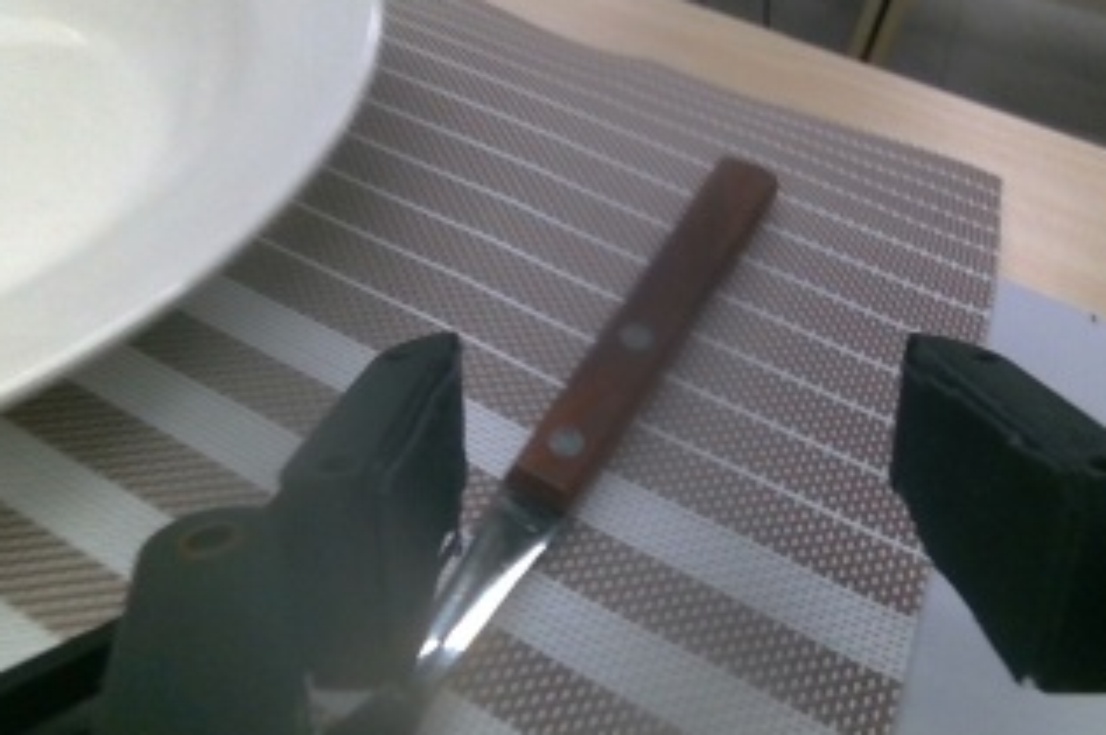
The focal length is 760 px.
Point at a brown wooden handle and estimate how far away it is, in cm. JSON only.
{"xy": [572, 439], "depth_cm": 13.4}
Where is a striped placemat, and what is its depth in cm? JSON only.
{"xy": [701, 628], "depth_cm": 12.3}
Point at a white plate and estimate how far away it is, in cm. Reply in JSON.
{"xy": [124, 61], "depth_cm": 18.4}
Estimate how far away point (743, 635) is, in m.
0.123
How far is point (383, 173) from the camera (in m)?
0.180
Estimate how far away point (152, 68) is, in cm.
18.2
